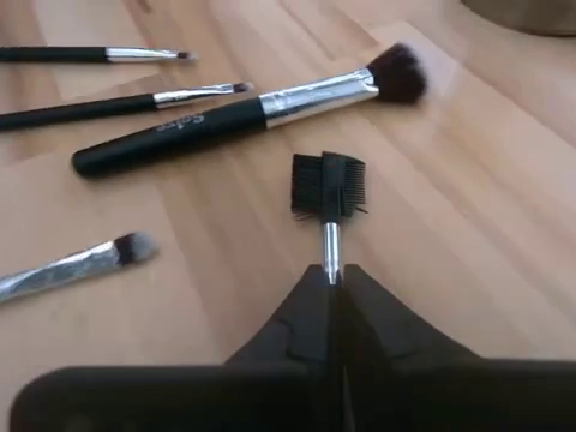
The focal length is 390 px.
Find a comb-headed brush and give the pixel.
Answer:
(327, 191)

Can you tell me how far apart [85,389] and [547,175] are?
0.327ft

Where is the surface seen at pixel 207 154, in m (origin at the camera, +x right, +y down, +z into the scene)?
(-0.019, -0.015, 0.094)

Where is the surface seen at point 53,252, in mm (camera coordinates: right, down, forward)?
(-49, 8, 82)

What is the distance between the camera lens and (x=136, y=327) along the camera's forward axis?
2.91 inches

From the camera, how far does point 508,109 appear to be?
0.325ft

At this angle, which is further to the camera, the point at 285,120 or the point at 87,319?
the point at 285,120

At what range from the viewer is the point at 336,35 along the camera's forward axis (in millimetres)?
113

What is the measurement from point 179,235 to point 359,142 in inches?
1.88

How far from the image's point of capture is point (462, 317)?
74 mm

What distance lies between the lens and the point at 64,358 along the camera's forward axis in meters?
0.07

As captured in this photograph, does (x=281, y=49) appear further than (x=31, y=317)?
Yes

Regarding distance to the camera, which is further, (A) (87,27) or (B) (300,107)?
(A) (87,27)

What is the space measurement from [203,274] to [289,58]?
6.6cm

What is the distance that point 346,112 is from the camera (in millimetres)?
100

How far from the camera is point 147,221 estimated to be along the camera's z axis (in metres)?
0.09

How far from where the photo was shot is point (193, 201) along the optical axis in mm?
87

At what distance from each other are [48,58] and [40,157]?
0.03 m
